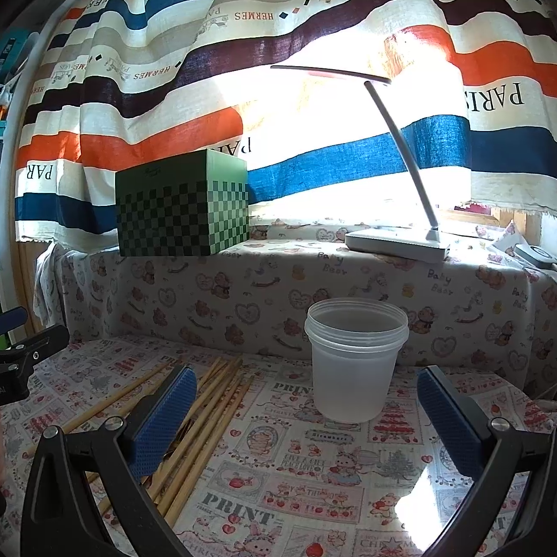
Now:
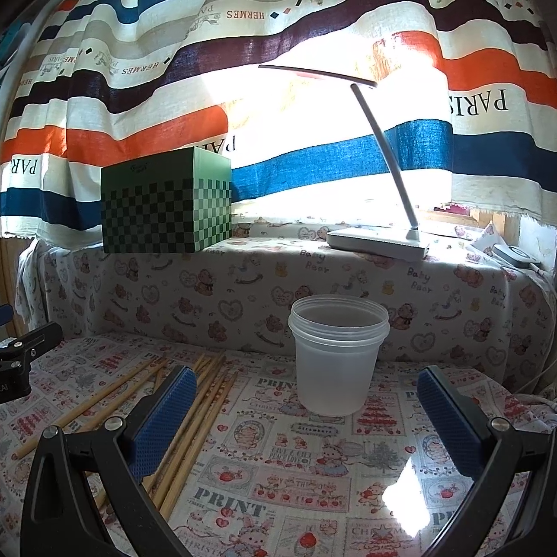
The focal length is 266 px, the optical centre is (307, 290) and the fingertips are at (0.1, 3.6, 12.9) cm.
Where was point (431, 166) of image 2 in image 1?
[449, 164]
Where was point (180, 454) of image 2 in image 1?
[191, 459]
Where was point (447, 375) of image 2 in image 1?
[468, 380]
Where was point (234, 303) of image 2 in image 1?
[251, 307]
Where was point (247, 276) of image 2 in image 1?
[264, 279]
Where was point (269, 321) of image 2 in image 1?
[287, 324]
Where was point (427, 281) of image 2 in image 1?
[448, 283]
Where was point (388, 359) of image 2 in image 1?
[407, 363]
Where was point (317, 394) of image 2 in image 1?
[333, 400]
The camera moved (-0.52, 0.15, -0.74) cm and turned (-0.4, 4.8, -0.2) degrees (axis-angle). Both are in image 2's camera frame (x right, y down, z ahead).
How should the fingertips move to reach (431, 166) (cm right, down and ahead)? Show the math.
In image 1: (449, 164)
Lens distortion: too large to triangulate
Depth ≈ 26.2 cm
Right of the camera ≈ 14.5 cm
Down from the camera ≈ -14.5 cm
From the fingertips = (right, down, depth) - fingertips = (14.5, -14.5, 26.2) - (0.1, 3.6, 12.9) = (14.4, -18.1, 13.3) cm
Between the fingers? no
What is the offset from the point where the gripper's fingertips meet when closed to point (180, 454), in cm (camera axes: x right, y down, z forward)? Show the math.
In image 1: (191, 459)
Lens distortion: too large to triangulate
Depth ≈ 17.5 cm
Right of the camera ≈ -10.8 cm
Down from the camera ≈ 13.9 cm
From the fingertips = (right, down, depth) - fingertips = (-10.8, 13.9, 17.5) - (0.1, 3.6, 12.9) = (-10.9, 10.3, 4.6) cm
Between the fingers? no
